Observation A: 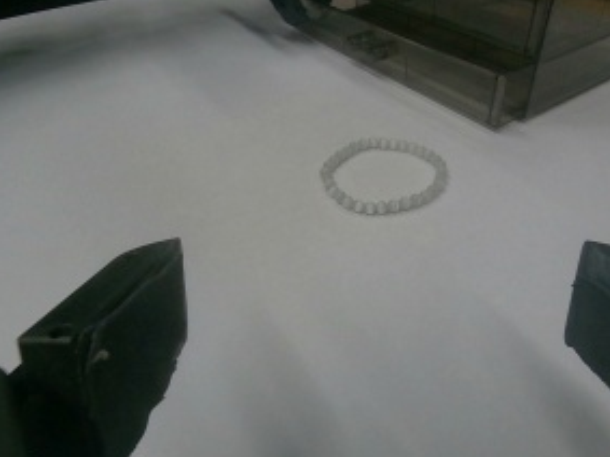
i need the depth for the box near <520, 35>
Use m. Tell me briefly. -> Somewhere near 0.249 m.
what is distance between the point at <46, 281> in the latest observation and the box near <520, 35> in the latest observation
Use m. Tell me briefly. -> Best guess: 0.267 m.
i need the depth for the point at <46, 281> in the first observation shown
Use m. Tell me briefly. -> It's roughly 0.211 m from the lens.
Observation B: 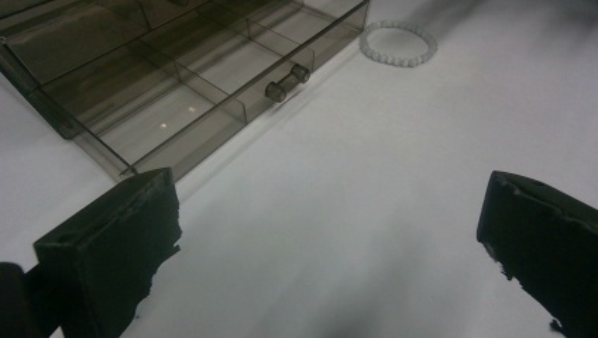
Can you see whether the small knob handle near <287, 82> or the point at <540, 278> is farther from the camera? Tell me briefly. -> The small knob handle near <287, 82> is the more distant one.
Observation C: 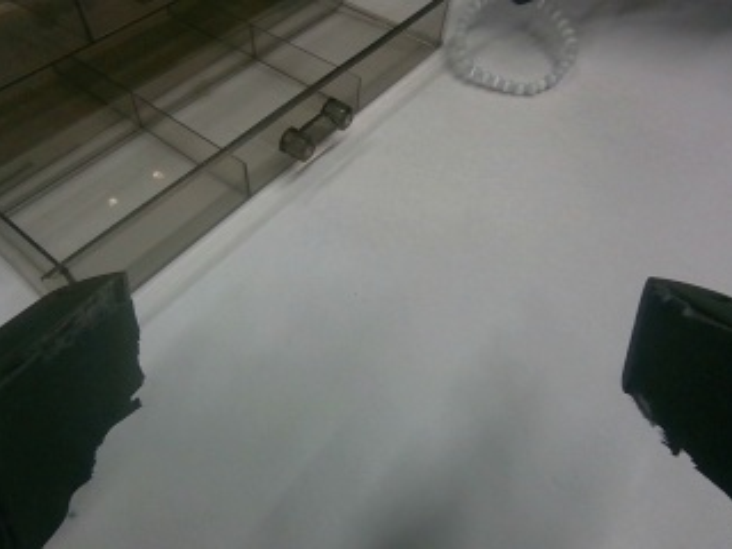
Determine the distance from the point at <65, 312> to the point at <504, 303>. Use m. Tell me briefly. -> Best guess: 0.142 m.
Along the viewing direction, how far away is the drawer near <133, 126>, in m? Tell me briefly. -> I'd say 0.217 m.
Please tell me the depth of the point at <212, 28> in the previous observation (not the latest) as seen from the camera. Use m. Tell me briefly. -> That's 0.268 m.
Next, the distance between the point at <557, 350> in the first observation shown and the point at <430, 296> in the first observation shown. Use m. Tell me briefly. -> The distance is about 0.049 m.
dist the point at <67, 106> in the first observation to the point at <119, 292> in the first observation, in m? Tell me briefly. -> About 0.317 m.
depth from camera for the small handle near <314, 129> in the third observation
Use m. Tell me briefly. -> 0.200 m, roughly.
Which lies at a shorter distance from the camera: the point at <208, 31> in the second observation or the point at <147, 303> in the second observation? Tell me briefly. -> The point at <147, 303> in the second observation is in front.
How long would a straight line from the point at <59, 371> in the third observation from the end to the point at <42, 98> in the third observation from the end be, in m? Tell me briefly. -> Best guess: 0.352 m.
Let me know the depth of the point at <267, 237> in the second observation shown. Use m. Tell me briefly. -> 0.155 m from the camera.
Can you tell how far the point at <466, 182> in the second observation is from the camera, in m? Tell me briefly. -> 0.177 m.
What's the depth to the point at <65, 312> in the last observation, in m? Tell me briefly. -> Approximately 0.066 m.
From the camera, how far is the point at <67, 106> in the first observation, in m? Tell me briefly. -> The camera is 0.341 m from the point at <67, 106> in the first observation.
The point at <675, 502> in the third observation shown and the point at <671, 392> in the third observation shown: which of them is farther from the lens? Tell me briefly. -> The point at <675, 502> in the third observation shown, it's more distant.
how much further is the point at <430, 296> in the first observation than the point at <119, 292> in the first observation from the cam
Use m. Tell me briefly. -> By about 0.110 m.
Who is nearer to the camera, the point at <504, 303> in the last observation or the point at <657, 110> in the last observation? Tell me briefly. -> It looks like the point at <504, 303> in the last observation is nearer.
